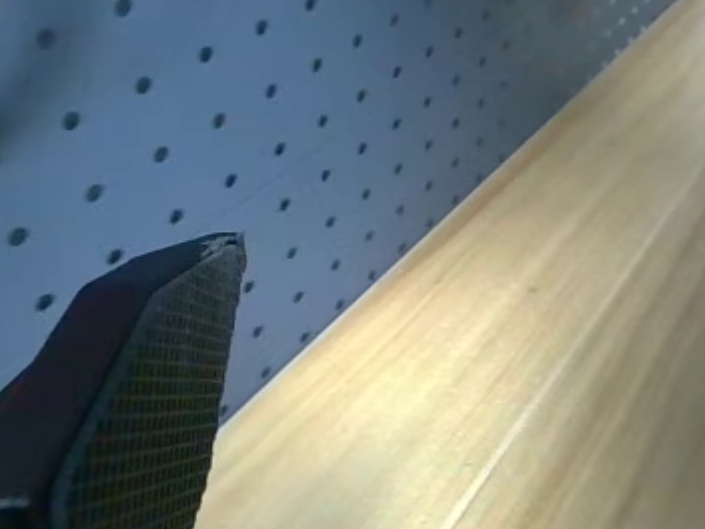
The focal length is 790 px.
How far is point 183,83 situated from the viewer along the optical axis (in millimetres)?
249

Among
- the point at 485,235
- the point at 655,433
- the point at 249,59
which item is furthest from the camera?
the point at 485,235

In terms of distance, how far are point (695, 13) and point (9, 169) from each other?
0.55m

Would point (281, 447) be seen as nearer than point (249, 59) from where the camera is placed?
No

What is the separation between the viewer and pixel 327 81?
0.995 feet

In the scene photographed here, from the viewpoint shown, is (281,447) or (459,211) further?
(459,211)

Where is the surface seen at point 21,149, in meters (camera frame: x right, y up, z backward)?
(-0.086, 0.031, -0.216)

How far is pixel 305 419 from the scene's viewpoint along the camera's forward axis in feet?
1.07

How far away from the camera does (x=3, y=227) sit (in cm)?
22.2

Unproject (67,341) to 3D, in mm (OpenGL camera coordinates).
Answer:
(-25, -7, -75)

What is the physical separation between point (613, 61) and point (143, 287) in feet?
1.71

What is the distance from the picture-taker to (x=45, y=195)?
22.8 centimetres

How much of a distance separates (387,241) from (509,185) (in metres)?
0.09

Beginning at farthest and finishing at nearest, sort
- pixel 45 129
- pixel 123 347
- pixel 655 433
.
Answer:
pixel 655 433, pixel 45 129, pixel 123 347

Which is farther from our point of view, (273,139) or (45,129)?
(273,139)

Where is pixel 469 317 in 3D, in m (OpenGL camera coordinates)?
(0.054, -0.024, -0.362)

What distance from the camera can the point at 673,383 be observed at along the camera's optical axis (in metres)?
0.33

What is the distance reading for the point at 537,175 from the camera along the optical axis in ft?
1.44

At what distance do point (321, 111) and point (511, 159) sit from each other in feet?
0.58

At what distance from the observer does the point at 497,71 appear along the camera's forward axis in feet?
1.34

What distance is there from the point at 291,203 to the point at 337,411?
86 millimetres

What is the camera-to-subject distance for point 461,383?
1.102 ft

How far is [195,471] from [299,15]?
21.8 cm
